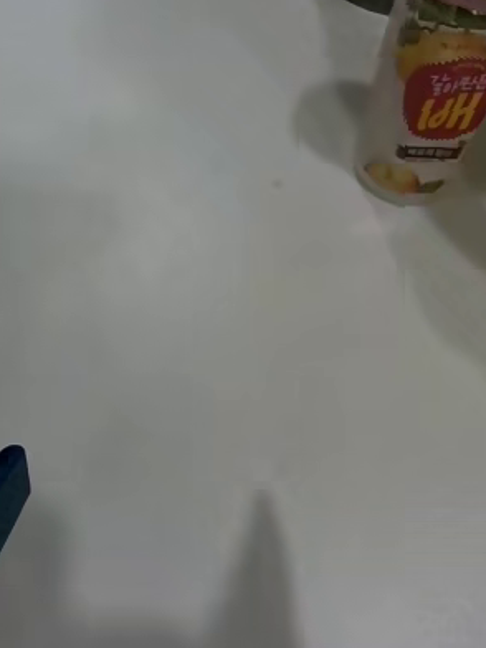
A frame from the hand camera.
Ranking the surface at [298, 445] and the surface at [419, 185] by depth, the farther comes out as the surface at [419, 185].
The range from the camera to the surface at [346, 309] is 350 millimeters.
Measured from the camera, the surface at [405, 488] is 311 millimeters away.
